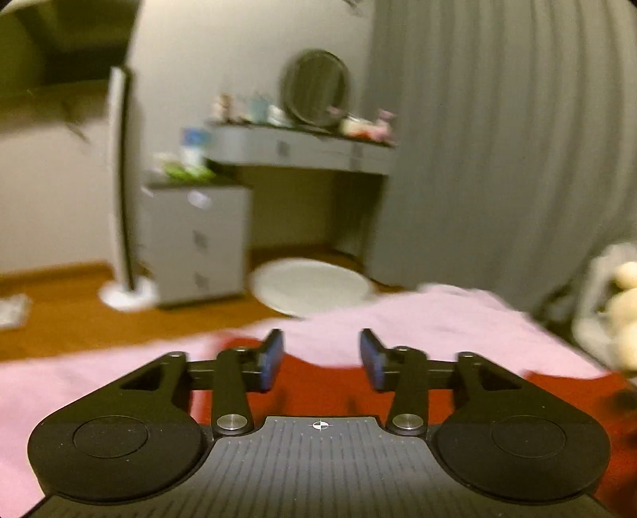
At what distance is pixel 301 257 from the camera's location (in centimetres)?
176.2

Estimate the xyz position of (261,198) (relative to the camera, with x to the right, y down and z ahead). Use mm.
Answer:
(-317, -347, 1552)

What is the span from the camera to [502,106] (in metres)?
0.897

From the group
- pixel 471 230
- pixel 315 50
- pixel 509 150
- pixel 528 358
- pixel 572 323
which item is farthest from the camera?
pixel 315 50

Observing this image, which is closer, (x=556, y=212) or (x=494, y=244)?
(x=556, y=212)

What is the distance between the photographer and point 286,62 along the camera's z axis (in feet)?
4.145

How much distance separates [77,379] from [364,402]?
10.90 inches

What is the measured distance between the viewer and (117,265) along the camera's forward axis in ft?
3.470

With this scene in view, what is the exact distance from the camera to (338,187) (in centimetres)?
182.0

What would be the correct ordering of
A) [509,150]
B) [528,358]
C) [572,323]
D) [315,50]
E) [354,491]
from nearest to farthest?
[354,491] < [528,358] < [572,323] < [509,150] < [315,50]

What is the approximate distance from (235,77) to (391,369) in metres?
1.478

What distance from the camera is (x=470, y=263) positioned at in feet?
3.719

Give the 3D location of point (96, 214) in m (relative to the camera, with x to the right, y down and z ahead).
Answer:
(-1.100, -0.236, 1.144)

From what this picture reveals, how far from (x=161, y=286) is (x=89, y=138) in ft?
2.676

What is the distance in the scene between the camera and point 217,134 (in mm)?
1081

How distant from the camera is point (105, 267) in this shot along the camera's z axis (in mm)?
1248

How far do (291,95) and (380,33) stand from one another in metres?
0.724

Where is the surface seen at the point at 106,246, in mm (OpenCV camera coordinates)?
(-1080, -86, 1221)

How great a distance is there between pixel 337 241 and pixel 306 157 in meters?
0.808

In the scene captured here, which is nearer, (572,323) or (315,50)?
(572,323)

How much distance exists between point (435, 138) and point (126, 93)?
132.8cm

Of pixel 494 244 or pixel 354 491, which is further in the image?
pixel 494 244

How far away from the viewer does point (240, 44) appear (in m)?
1.110
